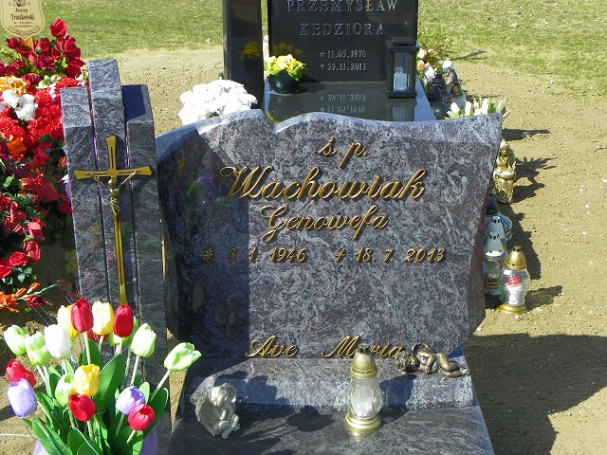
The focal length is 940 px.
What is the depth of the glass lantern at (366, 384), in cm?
207.9
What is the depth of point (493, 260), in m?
3.29
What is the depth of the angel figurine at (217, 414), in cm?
209.9
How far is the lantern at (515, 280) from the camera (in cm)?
322.3
